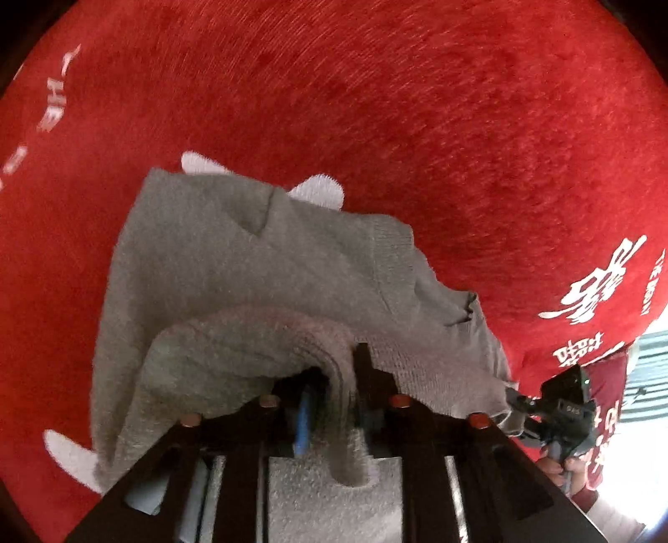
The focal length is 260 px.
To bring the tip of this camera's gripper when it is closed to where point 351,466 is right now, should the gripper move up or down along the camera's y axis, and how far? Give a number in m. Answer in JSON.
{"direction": "down", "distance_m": 0.039}

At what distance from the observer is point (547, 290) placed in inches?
8.71

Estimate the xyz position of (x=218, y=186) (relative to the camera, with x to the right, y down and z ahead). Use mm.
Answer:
(-68, -58, 130)

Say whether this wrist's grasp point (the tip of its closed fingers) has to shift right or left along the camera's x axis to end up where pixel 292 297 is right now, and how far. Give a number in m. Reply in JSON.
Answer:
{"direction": "left", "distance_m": 0.024}

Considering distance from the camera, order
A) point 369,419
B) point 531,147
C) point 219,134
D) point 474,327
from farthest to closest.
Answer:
point 474,327, point 219,134, point 531,147, point 369,419

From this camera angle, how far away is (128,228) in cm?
9.3

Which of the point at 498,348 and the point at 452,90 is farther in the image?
the point at 498,348

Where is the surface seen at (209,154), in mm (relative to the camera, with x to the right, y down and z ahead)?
(-91, -95, 151)

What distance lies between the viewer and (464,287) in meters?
0.255

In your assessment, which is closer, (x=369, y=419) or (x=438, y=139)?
(x=369, y=419)

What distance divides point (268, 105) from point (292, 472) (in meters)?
0.187

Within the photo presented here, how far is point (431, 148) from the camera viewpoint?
0.127 metres

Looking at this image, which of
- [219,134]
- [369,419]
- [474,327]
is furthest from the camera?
[474,327]

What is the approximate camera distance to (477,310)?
0.266m

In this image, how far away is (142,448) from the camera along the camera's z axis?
6.7 centimetres

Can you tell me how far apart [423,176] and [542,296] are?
22.5cm

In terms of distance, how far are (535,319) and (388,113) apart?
0.341 m

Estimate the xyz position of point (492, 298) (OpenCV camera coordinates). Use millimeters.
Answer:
(185, 15, 263)

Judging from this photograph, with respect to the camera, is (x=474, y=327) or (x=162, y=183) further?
(x=474, y=327)

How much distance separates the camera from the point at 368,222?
17.8cm

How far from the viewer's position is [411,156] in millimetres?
136

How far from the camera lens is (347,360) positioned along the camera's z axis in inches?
3.98

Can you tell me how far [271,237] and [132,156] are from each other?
0.396 ft

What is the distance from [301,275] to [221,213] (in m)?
0.058

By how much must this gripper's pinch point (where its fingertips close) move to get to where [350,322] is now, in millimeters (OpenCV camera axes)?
(10, -12, 31)

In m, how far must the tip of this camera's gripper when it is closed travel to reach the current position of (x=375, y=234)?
0.091

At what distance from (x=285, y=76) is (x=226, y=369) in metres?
0.147
